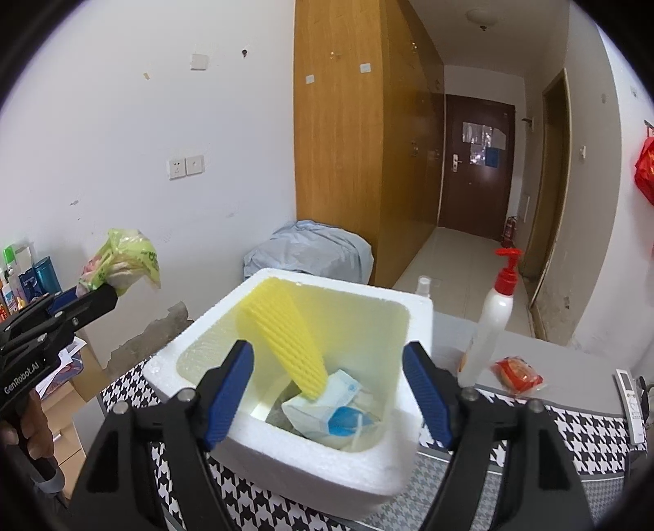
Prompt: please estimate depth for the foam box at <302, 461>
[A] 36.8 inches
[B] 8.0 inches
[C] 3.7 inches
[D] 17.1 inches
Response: C

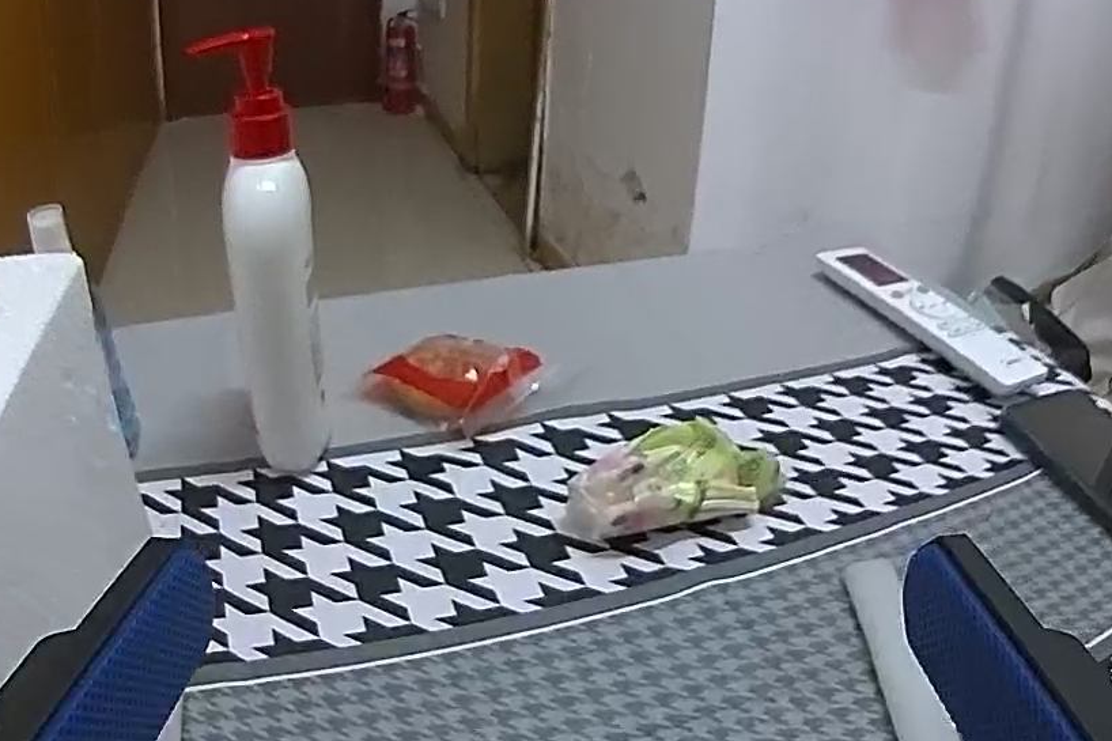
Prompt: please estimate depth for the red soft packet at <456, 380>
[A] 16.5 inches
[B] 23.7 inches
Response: A

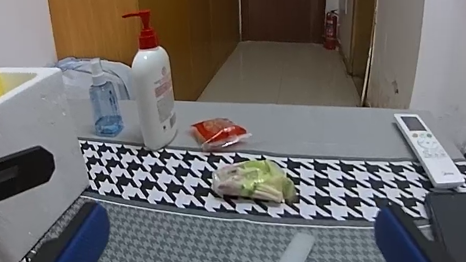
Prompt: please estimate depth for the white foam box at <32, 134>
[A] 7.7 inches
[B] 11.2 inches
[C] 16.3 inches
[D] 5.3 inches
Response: B

